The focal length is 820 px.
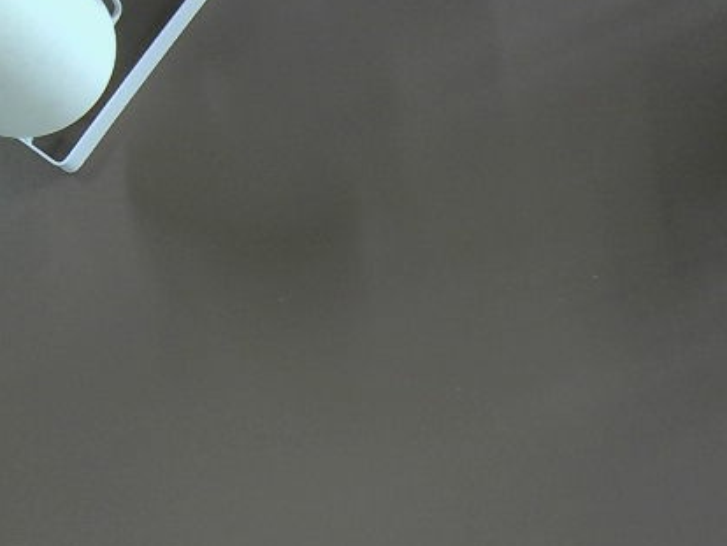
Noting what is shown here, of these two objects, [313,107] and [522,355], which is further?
[313,107]

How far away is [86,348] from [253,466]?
0.340 ft

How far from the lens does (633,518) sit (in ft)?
1.239

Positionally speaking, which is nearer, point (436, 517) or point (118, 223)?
point (436, 517)

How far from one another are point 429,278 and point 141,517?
0.184 m

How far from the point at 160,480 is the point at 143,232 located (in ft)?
0.409

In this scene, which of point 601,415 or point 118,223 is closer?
point 601,415

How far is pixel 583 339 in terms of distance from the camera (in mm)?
393

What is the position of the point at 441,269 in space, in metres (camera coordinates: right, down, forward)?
(0.039, -0.002, 0.405)

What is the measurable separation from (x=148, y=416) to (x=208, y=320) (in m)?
0.056

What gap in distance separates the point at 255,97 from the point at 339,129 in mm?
47

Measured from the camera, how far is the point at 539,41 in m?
0.419

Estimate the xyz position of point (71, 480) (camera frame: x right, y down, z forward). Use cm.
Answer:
(-14.5, 10.3, 40.5)

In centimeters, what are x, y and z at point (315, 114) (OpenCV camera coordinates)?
(-2.4, -8.0, 42.3)

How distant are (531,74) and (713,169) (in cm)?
10.2

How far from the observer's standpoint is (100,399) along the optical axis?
0.410 meters

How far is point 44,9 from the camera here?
0.311 metres

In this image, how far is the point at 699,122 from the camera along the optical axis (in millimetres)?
405

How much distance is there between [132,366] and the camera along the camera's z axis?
0.411 metres

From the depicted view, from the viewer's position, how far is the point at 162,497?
1.310 feet

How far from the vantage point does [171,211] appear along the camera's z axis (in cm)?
42.2
